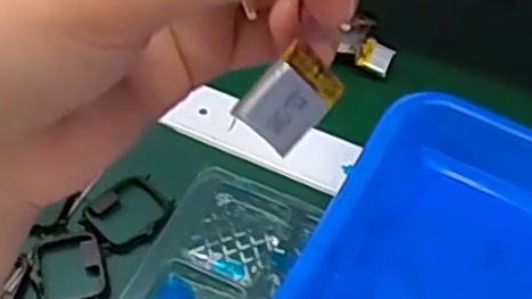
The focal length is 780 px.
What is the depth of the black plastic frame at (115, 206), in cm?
41.2
